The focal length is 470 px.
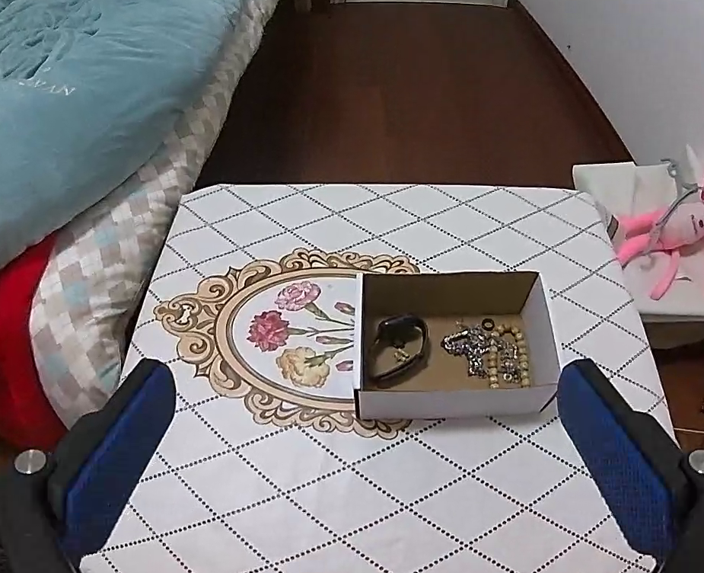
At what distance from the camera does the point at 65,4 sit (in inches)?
38.75

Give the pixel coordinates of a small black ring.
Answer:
(486, 324)

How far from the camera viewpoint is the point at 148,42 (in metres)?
0.611

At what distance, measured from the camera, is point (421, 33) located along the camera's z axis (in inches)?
73.36

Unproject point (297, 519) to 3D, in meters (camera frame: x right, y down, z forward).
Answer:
(-0.048, 0.206, 0.375)

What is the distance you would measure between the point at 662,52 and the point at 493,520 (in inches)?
47.61

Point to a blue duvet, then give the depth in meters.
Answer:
(3, 105), 0.452 meters

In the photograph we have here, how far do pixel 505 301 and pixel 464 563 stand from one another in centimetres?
26.5

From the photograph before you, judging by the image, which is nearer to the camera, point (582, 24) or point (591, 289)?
point (591, 289)

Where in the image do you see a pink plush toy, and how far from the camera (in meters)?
(692, 227), 0.785 meters

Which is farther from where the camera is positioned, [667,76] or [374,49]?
[374,49]

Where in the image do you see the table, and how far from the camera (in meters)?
(330, 509), 0.380 meters

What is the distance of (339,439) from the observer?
419mm

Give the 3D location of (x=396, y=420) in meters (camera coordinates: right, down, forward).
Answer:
(0.041, 0.126, 0.428)

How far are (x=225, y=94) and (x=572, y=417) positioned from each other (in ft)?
2.865

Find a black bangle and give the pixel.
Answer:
[399, 345]

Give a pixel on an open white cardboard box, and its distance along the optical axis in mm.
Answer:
(456, 398), 382 mm

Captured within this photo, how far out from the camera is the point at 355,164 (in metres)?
1.330

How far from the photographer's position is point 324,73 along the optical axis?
1644mm

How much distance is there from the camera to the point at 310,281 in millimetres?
526

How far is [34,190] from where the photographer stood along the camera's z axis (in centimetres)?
45.0

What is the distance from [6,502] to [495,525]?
15.57 inches

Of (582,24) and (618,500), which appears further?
(582,24)
